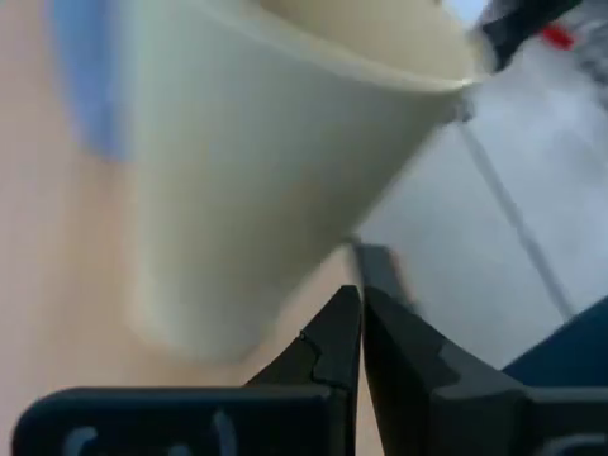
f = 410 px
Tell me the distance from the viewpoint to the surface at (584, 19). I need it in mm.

3202 millimeters

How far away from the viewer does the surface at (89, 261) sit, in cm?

20.1 centimeters

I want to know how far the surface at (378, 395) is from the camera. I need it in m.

0.085 meters

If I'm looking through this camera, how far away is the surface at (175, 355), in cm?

18.5 centimeters

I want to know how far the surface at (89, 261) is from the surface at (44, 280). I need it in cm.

2.0 centimeters

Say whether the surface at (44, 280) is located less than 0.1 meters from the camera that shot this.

no

